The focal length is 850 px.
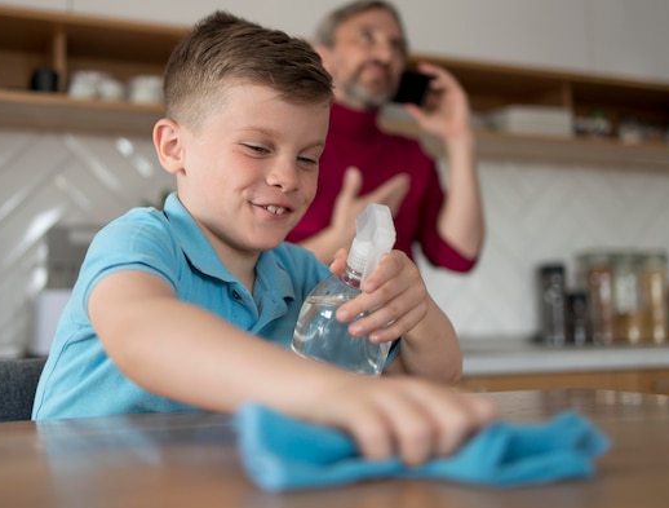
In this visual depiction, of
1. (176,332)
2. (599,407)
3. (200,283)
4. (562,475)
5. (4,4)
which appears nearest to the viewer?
(562,475)

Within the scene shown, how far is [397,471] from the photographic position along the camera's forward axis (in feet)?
1.27

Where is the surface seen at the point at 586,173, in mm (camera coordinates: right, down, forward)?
(911, -289, 3042)

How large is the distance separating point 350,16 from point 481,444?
1.77m

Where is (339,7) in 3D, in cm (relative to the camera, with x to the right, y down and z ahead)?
(1, -71, 242)

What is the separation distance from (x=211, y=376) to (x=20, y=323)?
191 cm

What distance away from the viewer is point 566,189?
2997 millimetres

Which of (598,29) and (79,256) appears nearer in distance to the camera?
(79,256)

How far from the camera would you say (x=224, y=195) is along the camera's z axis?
0.92 m

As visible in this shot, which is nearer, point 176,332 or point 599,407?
point 176,332

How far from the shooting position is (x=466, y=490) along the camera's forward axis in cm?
37

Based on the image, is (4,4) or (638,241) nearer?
(4,4)

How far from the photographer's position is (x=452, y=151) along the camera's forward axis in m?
2.13

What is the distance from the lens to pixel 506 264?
9.41 feet

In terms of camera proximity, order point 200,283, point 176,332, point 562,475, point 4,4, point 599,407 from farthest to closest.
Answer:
point 4,4 → point 200,283 → point 599,407 → point 176,332 → point 562,475

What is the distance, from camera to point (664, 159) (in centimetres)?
304

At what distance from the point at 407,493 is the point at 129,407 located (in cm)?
48

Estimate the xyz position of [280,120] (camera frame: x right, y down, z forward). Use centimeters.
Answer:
(-6, -14, 90)

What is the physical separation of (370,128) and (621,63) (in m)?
1.18

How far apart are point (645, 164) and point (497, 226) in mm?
705

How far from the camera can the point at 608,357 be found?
2295 millimetres

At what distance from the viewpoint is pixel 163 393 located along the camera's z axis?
22.3 inches

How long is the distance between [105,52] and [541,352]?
1.44 m
